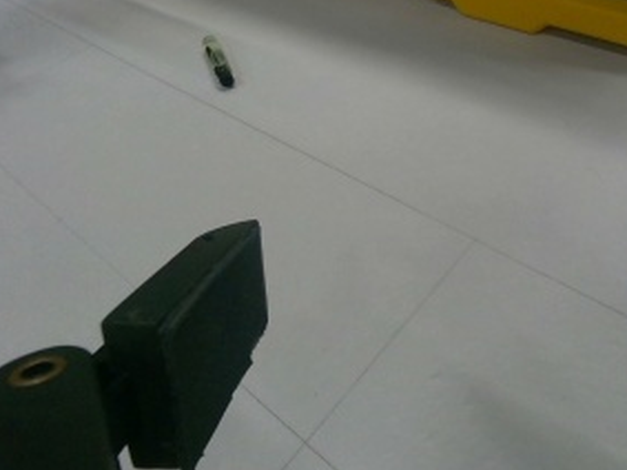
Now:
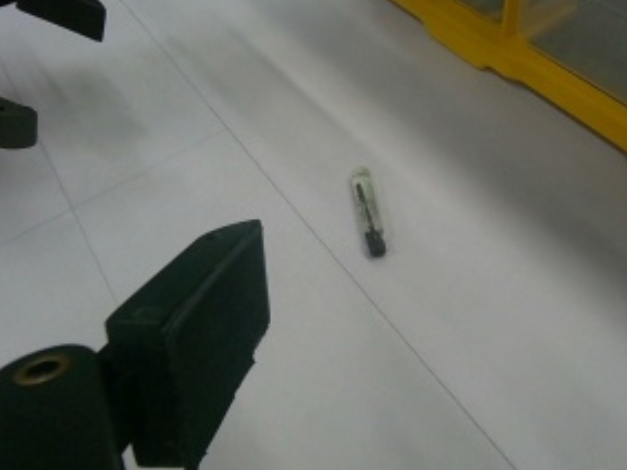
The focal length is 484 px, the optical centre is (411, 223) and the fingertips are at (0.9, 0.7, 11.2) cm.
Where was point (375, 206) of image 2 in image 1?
[222, 55]
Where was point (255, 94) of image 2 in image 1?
[116, 20]
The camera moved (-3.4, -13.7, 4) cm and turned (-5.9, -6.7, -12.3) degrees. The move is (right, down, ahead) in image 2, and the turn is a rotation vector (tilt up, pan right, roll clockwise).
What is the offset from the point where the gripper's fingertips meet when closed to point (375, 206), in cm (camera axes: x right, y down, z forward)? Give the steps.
In image 1: (222, 55)
Lens distortion: small
Without the rotation = (222, 55) rotated by (5.9, 6.7, 12.3) degrees = (323, -27)
Disparity in y = -27 - 206 = -233 px
Pixels from centre = -27 - 223 = -250 px
Depth = (focal length * move down - pixels from centre * move ahead) / disparity = (484 * (-13.7) - (-250) * 4) / (-233) = (-6630.8 - (-1000)) / (-233) = -5630.8 / (-233) = 24.2 cm
Right of the camera = (x - centre x) * depth / focal length = (375 - 411) * 24.2 / 484 = -1.8 cm
Down from the camera = (y - centre y) * depth / focal length = (206 - 223) * 24.2 / 484 = -0.8 cm
From the fingertips = (right, down, depth) - fingertips = (-1.8, -0.8, 24.2) - (0.9, 0.7, 11.2) = (-2.7, -1.5, 13.0) cm
Between the fingers? no
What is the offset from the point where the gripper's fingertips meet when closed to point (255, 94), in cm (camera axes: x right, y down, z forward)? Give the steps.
In image 1: (116, 20)
Lens distortion: small
Without the rotation = (116, 20) rotated by (5.9, 6.7, 12.3) degrees = (229, -81)
Disparity in y = -81 - 94 = -175 px
Pixels from centre = -81 - 223 = -304 px
Depth = (focal length * move down - pixels from centre * move ahead) / disparity = (484 * (-13.7) - (-304) * 4) / (-175) = (-6630.8 - (-1216)) / (-175) = -5414.8 / (-175) = 30.9 cm
Right of the camera = (x - centre x) * depth / focal length = (255 - 411) * 30.9 / 484 = -10.0 cm
Down from the camera = (y - centre y) * depth / focal length = (94 - 223) * 30.9 / 484 = -8.2 cm
From the fingertips = (right, down, depth) - fingertips = (-10.0, -8.2, 30.9) - (0.9, 0.7, 11.2) = (-10.9, -8.9, 19.7) cm
Between the fingers? no
